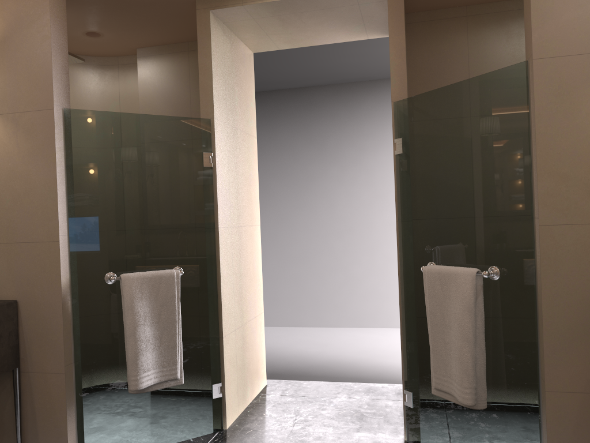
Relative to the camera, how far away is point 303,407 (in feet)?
10.6

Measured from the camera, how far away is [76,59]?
10.2 feet

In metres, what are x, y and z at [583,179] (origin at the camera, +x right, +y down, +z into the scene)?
(1.09, -0.16, 1.93)

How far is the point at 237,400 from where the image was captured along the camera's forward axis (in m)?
3.13

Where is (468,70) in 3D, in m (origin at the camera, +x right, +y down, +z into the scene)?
(1.09, -0.95, 3.22)

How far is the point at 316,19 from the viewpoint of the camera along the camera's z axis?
3.13 metres

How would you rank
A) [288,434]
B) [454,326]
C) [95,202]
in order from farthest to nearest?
[95,202] → [288,434] → [454,326]

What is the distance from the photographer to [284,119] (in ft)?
18.6

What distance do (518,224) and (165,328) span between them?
3770mm

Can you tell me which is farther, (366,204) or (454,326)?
(366,204)

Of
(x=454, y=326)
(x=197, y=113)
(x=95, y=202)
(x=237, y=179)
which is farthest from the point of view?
(x=95, y=202)

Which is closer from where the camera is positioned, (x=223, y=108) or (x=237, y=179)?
(x=223, y=108)

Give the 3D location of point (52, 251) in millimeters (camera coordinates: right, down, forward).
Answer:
(-1179, 144, 2480)

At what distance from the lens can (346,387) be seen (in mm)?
3597

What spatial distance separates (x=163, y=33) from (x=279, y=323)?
3.38 meters

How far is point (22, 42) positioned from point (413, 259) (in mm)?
4206

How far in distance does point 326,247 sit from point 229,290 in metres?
2.63

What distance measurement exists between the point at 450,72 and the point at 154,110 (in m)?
2.08

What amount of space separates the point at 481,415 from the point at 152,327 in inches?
141

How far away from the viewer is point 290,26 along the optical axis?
3230 mm

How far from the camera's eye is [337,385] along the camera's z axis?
364cm

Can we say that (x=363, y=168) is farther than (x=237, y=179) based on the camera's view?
Yes

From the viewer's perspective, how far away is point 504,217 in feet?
16.9
